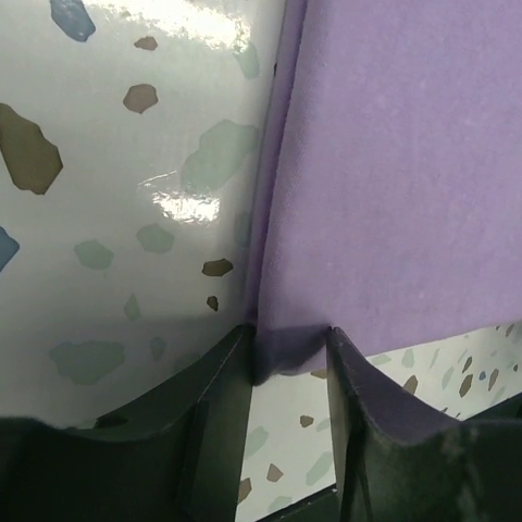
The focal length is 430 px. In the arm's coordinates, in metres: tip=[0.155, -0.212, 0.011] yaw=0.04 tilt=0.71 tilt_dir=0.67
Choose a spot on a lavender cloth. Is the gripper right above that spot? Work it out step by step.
Lavender cloth: at (455, 131)
Spot straight below the gripper: (288, 334)
Gap right in the image ≈ 0.080 m
Gap up in the image ≈ 0.063 m
Image right, in the arm's axes = (cos(yaw), sin(yaw)) = (cos(0.04), sin(0.04)) = (0.999, 0.040)
Image up, in the arm's axes = (-sin(yaw), cos(yaw)) = (-0.040, 0.999)
Move = gap right * image right + gap up * image up = 0.080 * (0.999, 0.040) + 0.063 * (-0.040, 0.999) = (0.077, 0.066) m
New position = tip + move = (0.155, -0.212) + (0.077, 0.066) = (0.232, -0.146) m
Distance to move = sqrt(0.077^2 + 0.066^2) = 0.101 m
Lined up (within 0.02 m)? 0.101 >= 0.02, so no
